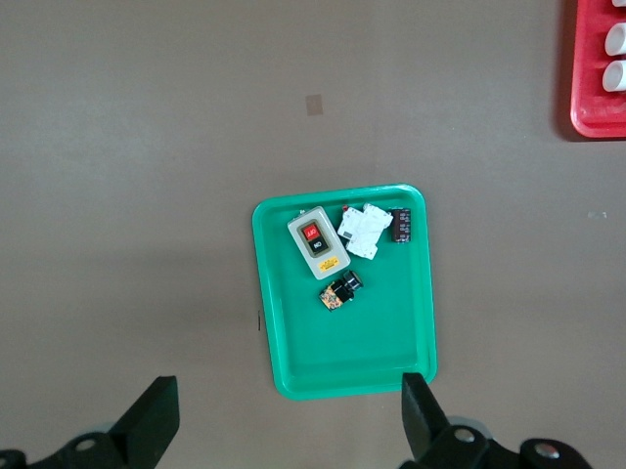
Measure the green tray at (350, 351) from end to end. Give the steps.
Real span ~ 33.0 cm
Edge pixels: (336, 191), (357, 394)
Span in the image = sqrt((357 - 336)**2 + (394 - 191)**2) = 204 px
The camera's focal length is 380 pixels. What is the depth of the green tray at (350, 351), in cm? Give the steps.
Distance = focal length * real span / span in the image = 380 * 33.0 / 204 = 61.5 cm
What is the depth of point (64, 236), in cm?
60.6
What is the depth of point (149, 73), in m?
0.563
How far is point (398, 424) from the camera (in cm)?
64.5
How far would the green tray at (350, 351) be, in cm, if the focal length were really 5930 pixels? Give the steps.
Distance = focal length * real span / span in the image = 5930 * 33.0 / 204 = 959.3 cm
